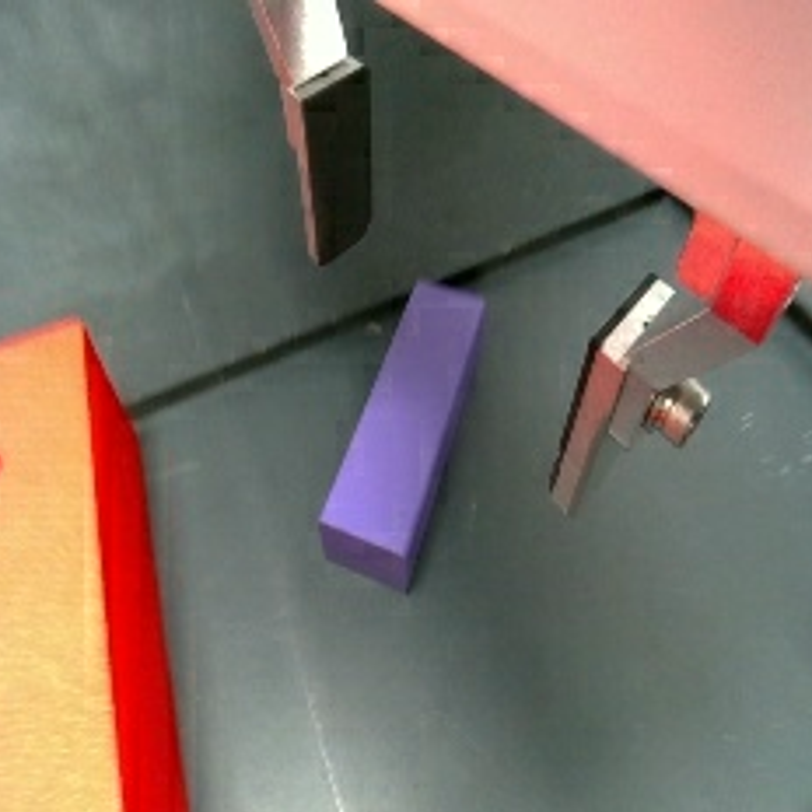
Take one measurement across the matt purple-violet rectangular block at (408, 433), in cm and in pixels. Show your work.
Real size ≈ 3.3 cm
Opposite edges: (361, 419), (448, 445)
Size in the image = √((448 − 361)² + (445 − 419)²) = 91 px
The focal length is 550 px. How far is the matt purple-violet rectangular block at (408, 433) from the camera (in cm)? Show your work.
Depth = focal length × real size ÷ size in the image = 550 × 3.3 ÷ 91 = 19.9 cm
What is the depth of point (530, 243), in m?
0.276
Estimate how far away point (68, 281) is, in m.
0.216
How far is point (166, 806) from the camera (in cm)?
14.4
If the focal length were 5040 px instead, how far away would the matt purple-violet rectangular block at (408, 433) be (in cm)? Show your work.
Depth = focal length × real size ÷ size in the image = 5040 × 3.3 ÷ 91 = 182.8 cm
